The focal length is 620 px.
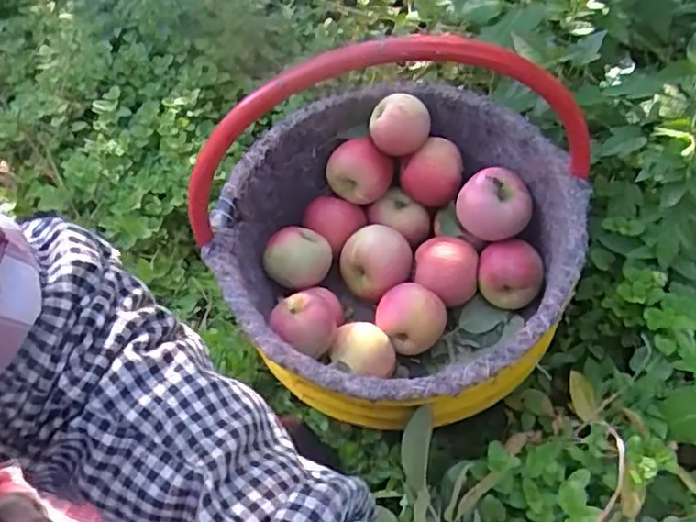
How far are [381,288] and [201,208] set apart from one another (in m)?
0.230

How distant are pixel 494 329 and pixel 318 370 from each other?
27.5 cm

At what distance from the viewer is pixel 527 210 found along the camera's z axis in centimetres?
67.6

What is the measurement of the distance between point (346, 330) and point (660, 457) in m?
0.320

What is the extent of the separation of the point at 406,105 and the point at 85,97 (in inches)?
19.62

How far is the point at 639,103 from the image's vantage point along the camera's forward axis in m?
0.650

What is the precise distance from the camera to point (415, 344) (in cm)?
69.1

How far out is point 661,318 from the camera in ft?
1.860

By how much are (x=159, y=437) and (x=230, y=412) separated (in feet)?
0.118

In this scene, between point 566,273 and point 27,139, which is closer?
point 566,273

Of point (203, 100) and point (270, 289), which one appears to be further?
point (203, 100)

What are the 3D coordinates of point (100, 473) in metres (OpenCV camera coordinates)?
(-0.120, 0.103, 0.309)

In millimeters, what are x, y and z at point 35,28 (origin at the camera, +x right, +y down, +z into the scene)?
(-534, -397, 1058)

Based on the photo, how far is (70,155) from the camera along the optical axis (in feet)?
2.783

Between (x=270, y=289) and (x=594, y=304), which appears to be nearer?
(x=594, y=304)

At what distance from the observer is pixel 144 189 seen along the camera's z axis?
0.816 meters

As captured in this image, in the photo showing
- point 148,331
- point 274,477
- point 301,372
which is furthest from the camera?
point 301,372

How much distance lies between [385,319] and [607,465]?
0.263 m

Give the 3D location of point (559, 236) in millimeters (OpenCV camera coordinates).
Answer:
(213, -25, 619)

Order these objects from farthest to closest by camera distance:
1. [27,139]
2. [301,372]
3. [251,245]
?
[27,139], [251,245], [301,372]

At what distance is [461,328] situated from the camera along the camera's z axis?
2.344 ft

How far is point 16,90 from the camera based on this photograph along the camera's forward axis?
0.973 metres

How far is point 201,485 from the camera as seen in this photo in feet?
0.952
